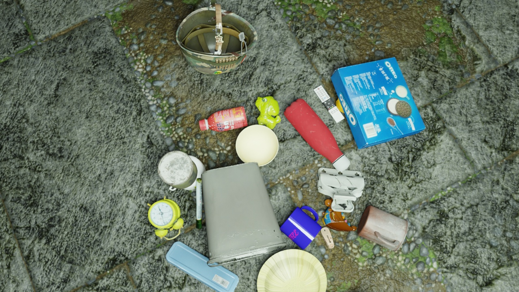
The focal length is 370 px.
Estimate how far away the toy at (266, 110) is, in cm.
110.4
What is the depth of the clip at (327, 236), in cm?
101.7
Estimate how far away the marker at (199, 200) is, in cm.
102.2
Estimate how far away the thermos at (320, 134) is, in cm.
106.2
